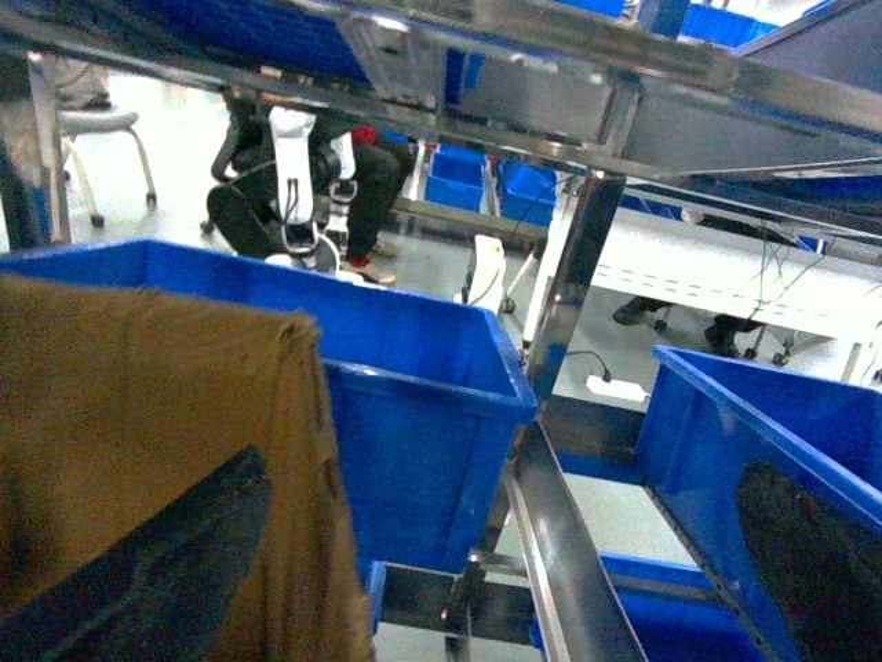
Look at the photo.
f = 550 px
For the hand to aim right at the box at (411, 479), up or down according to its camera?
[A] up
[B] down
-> [B]
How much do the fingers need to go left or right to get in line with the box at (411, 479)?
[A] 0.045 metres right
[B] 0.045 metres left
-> [B]
